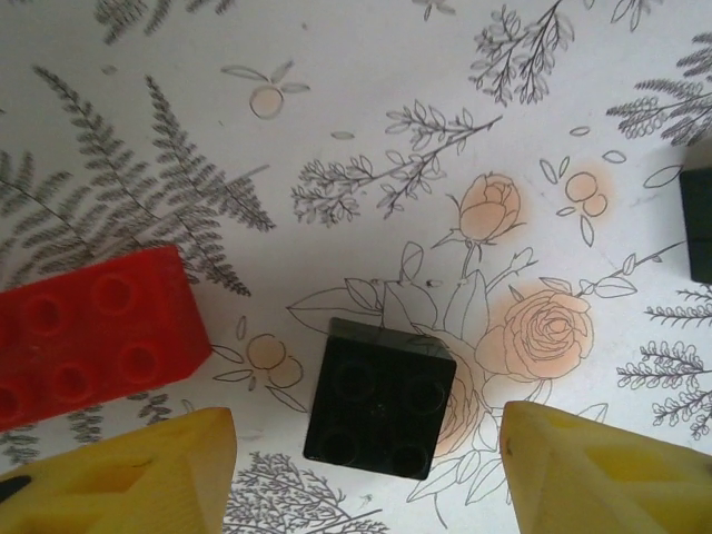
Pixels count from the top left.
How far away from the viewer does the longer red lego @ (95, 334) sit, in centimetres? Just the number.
9.7

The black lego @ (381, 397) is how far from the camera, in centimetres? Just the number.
10.2

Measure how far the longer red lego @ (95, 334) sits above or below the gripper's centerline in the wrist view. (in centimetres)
1.6 up

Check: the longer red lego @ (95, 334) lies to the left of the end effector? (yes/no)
yes

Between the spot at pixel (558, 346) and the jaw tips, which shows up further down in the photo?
the jaw tips

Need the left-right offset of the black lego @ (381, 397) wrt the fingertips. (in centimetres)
0.3 to the right

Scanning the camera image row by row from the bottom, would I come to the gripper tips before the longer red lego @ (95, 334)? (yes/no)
yes

